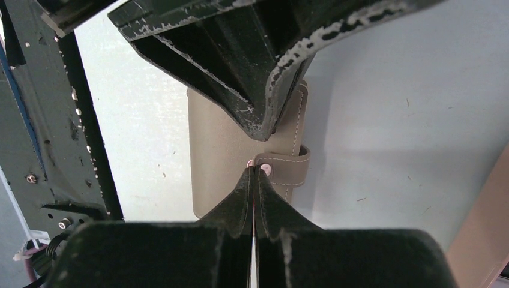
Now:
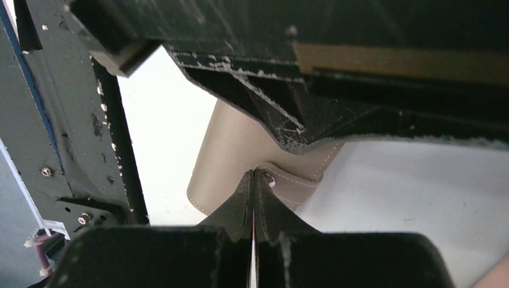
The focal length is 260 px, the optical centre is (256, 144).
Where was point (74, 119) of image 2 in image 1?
[54, 125]
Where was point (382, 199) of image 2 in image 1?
[331, 180]
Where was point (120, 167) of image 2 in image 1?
[95, 168]
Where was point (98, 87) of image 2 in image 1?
[73, 94]
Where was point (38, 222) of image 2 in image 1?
[26, 234]
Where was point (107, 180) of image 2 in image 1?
[85, 183]
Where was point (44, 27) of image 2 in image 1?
[27, 44]
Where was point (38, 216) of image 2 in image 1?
[26, 227]
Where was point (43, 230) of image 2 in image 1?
[31, 241]
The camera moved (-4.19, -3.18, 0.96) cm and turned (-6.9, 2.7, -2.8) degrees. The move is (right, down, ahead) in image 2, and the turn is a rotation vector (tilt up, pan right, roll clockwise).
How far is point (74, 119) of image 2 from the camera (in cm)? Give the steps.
In image 1: (54, 125)
Lens distortion: small
With the camera's turn undone = (54, 125) rotated by (6.9, -2.7, 2.8) degrees = (31, 81)
Shift in x = 31 − 74 = -43 px
Pixels from centre = 31 − 256 = -225 px
Depth = (focal length × move right − pixels from centre × move ahead) / shift = (260 × (-4.19) − (-225) × 0.96) / (-43) = (-1089.4 − (-216)) / (-43) = -873.4 / (-43) = 20.3 cm
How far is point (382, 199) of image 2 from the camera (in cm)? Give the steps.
In image 1: (331, 180)
Lens distortion: small
With the camera's turn undone = (331, 180) rotated by (6.9, -2.7, 2.8) degrees = (316, 151)
Shift in x = 316 − 382 = -66 px
Pixels from centre = 316 − 256 = 60 px
Depth = (focal length × move right − pixels from centre × move ahead) / shift = (260 × (-4.19) − 60 × 0.96) / (-66) = (-1089.4 − 57.6) / (-66) = -1147 / (-66) = 17.4 cm
